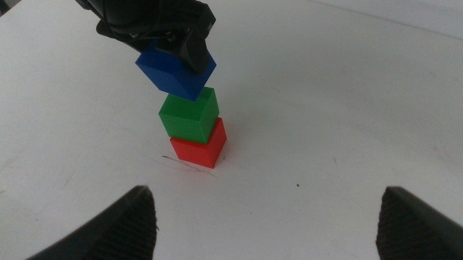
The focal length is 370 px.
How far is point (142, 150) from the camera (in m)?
0.505
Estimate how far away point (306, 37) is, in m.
0.611
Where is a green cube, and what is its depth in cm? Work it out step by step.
Pixel: (188, 116)
Opposite edges: (163, 124), (219, 112)
Size in the image = √((219 - 163)² + (124 - 112)²) = 57 px
True size ≈ 6.7 cm
Distance from the camera = focal length × true size / size in the image = 370 × 6.7 / 57 = 43.5 cm
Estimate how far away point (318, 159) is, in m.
0.477
